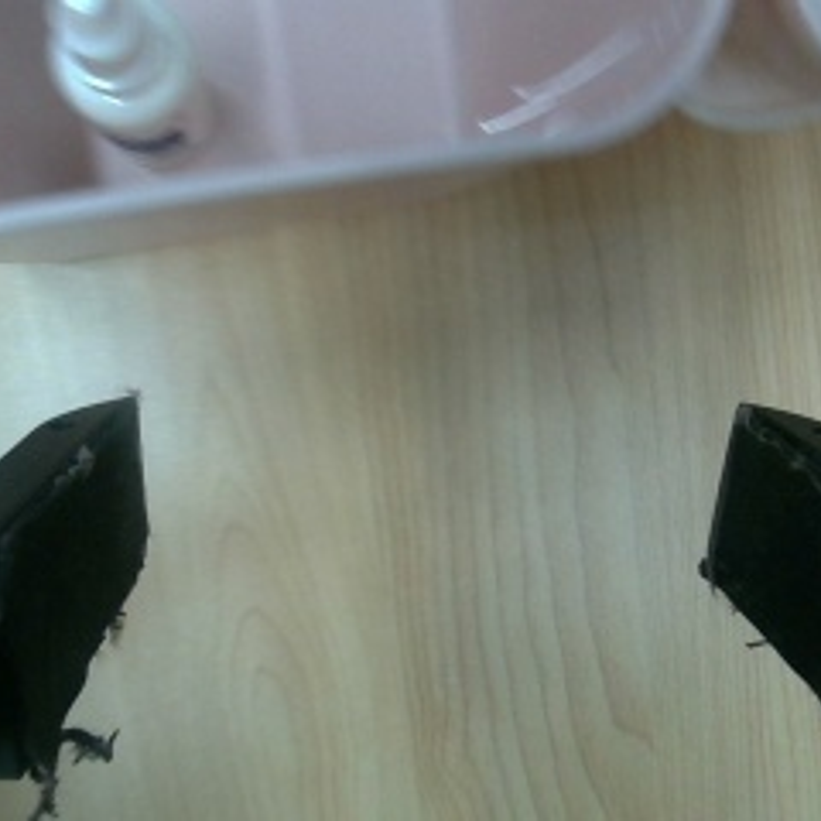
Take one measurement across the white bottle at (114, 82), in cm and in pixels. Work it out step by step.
Physical span ≈ 3.2 cm
Edges: (56, 82), (200, 82)
Apparent span = 200 − 56 = 144 px
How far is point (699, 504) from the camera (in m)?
0.25
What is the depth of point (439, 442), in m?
0.24
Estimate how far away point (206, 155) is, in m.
0.21
